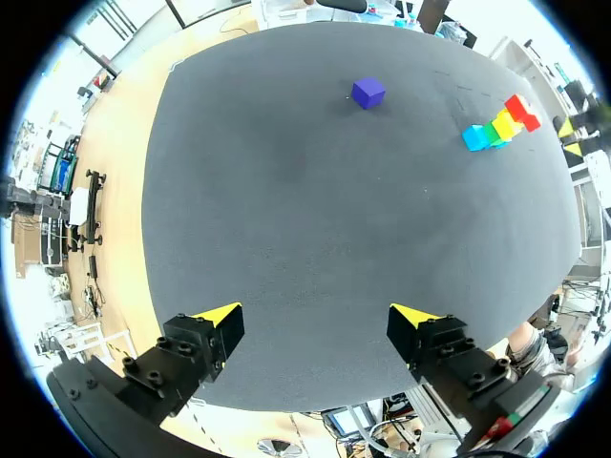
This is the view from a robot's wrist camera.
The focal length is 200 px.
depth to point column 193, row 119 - 23.4 cm
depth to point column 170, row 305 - 21.7 cm
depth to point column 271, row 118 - 22.8 cm
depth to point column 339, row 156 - 22.1 cm
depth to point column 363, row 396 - 20.0 cm
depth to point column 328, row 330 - 20.9 cm
